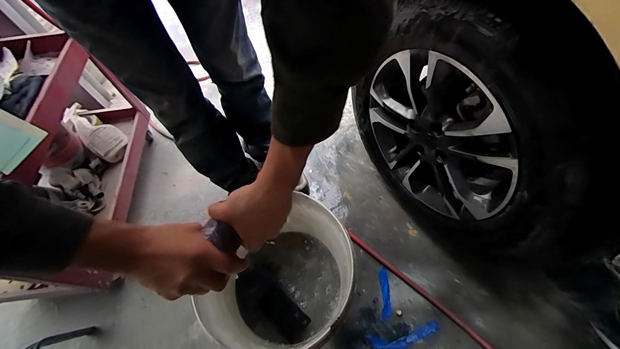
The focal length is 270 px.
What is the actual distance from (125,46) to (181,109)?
0.145m

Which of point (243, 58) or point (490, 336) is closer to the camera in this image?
point (243, 58)

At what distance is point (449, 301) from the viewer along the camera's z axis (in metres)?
0.759

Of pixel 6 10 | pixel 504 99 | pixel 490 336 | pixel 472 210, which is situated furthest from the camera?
pixel 6 10

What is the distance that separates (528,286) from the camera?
0.752 meters

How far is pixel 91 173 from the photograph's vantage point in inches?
35.16

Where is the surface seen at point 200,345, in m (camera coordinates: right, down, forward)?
(-0.301, 0.468, 0.751)

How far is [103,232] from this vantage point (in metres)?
0.304

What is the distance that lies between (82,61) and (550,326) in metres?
1.443

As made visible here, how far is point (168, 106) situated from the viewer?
0.583 meters

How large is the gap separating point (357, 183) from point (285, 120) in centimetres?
74.2

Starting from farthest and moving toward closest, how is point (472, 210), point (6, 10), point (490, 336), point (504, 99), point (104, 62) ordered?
point (6, 10), point (490, 336), point (472, 210), point (104, 62), point (504, 99)

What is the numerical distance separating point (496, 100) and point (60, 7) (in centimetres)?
70.4

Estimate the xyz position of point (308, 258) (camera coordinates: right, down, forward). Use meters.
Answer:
(-0.004, 0.220, 0.718)

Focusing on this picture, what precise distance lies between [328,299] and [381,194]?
403 mm

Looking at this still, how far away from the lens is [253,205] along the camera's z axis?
299 mm

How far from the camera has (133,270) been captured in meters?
0.340

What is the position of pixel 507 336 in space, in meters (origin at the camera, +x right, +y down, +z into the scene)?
(0.497, 0.407, 0.690)

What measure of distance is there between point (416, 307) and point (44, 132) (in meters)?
0.971

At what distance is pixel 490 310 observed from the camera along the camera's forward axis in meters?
0.728

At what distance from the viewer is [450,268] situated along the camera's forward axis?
2.638 feet

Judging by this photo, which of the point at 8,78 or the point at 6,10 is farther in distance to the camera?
the point at 6,10

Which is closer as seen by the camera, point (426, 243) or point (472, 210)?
point (472, 210)
